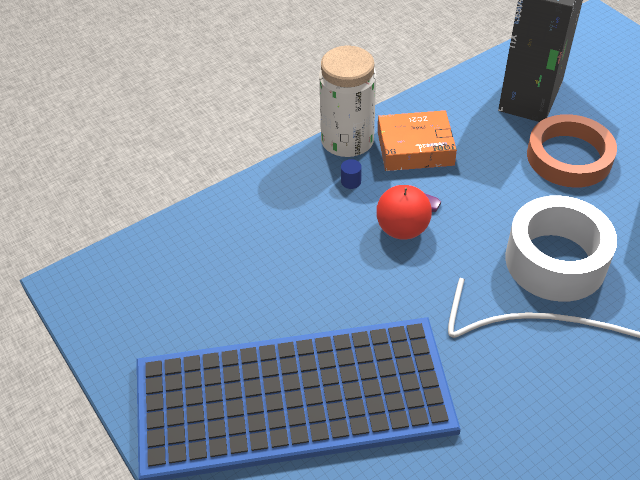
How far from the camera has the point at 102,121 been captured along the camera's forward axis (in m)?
2.271

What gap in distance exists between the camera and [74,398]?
68.19 inches

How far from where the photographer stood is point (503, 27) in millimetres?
2495

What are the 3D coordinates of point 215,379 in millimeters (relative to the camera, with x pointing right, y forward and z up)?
(-102, 833, -137)

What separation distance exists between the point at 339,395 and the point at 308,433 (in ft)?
0.159

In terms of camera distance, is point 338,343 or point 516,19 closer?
point 338,343

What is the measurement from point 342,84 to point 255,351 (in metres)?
0.320

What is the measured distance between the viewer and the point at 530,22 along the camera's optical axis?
0.985 meters

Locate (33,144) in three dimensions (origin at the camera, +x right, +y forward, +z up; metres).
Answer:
(-0.749, 2.220, 0.250)

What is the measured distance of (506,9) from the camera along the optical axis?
255.2 cm

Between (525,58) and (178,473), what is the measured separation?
624 millimetres

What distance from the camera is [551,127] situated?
3.439ft

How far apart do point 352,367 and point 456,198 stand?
273mm

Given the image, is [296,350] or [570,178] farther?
[570,178]

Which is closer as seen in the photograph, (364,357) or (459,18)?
(364,357)

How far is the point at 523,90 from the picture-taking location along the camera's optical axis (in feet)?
3.472

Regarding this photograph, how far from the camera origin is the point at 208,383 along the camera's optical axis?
830mm
